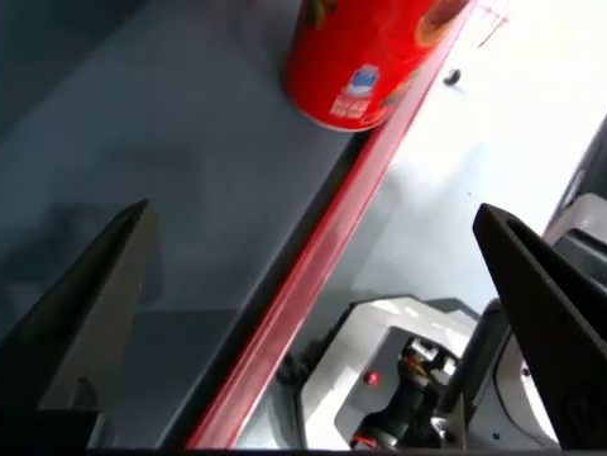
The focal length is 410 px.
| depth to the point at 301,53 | 196 millimeters |
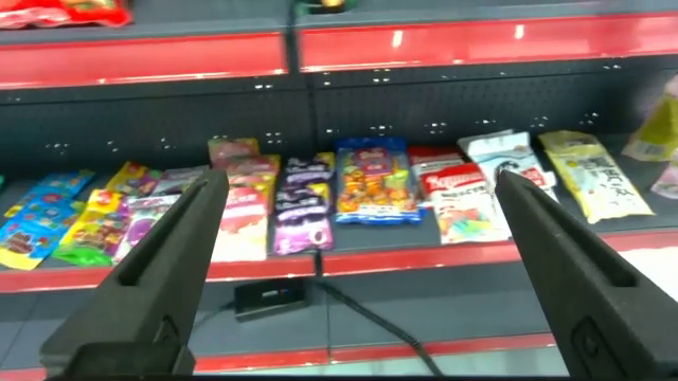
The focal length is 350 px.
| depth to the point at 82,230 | 692 millimeters |
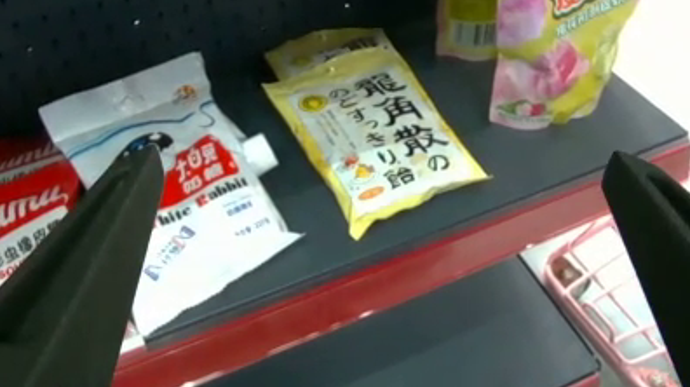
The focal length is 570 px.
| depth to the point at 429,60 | 608 millimeters |
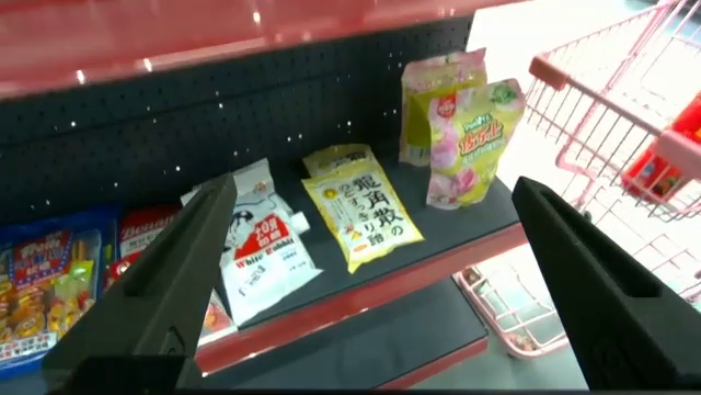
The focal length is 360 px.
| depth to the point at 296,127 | 641 millimeters |
